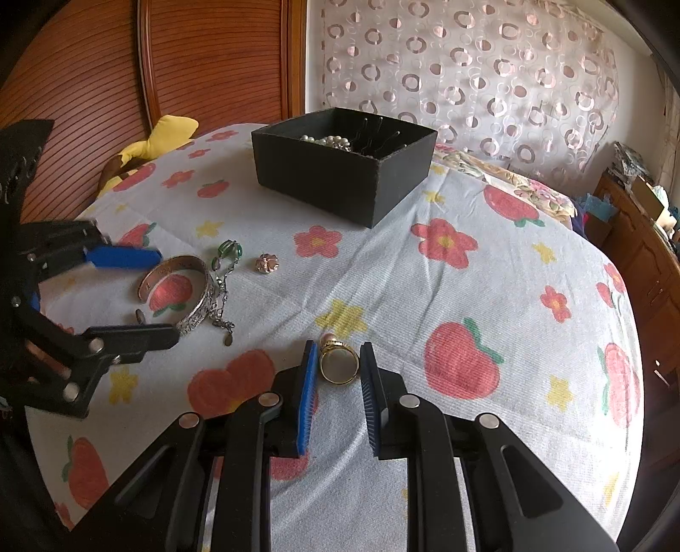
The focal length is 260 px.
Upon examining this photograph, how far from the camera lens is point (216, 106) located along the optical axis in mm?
753

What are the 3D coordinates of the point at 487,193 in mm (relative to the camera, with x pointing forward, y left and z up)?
(249, -168, 105)

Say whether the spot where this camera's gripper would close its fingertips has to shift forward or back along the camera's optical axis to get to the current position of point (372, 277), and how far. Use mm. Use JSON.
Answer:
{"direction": "forward", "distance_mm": 31}

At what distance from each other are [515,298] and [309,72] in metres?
2.368

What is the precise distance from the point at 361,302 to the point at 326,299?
2.0 cm

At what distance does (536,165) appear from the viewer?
1.342 meters

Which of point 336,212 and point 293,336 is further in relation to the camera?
point 336,212

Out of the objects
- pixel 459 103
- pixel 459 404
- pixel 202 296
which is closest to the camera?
pixel 459 404

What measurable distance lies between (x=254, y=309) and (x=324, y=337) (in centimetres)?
4.3

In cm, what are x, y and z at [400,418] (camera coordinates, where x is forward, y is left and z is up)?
(7.4, -2.0, -4.2)

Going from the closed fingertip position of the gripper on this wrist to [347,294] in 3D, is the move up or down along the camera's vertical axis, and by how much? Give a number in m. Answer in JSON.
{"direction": "up", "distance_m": 0.031}

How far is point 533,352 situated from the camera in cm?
12.8

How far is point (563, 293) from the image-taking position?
0.160m

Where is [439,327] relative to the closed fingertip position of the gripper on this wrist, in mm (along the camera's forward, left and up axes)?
(11, -56, 13)

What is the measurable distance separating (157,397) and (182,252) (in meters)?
0.111

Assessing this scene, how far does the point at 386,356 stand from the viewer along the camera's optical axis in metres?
0.128

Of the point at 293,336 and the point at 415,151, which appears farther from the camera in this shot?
the point at 415,151

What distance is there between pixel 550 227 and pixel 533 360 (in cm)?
19.4

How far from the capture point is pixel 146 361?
0.116 meters

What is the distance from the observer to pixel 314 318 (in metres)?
0.142

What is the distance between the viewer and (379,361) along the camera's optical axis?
126 mm

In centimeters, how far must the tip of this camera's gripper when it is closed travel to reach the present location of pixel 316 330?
2.0

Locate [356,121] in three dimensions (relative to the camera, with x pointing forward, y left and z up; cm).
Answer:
(25.0, -1.9, 18.3)

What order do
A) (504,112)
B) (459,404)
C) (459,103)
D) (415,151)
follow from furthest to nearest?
(459,103)
(504,112)
(415,151)
(459,404)

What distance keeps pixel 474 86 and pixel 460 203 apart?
180.0 centimetres

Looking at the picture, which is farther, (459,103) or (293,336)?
(459,103)

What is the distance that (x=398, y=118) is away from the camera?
5.474 ft
